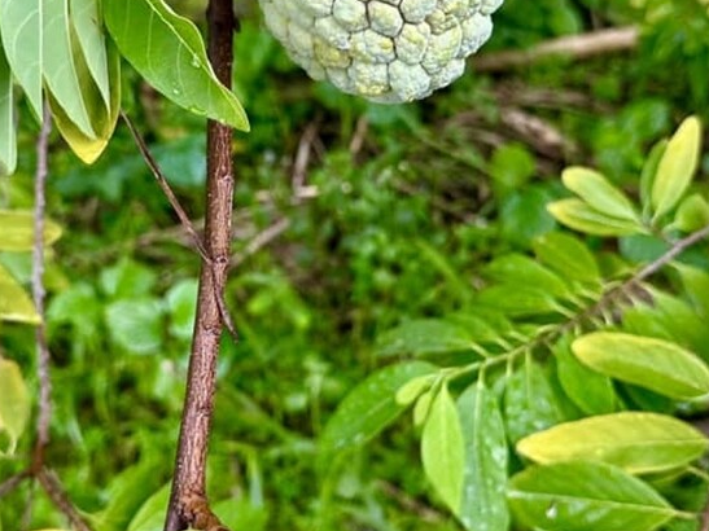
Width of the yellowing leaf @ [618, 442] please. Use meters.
0.023 m
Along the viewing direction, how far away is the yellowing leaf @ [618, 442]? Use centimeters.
58.5 cm
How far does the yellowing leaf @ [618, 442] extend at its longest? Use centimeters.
7.9 cm
